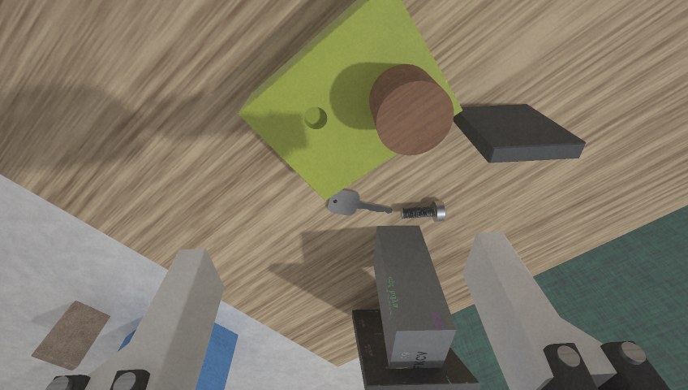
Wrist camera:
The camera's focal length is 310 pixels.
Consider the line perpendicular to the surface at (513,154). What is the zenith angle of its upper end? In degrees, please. 0°.
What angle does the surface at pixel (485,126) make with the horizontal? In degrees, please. 90°.
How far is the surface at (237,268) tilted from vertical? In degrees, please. 90°.
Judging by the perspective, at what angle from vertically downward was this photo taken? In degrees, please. 35°.
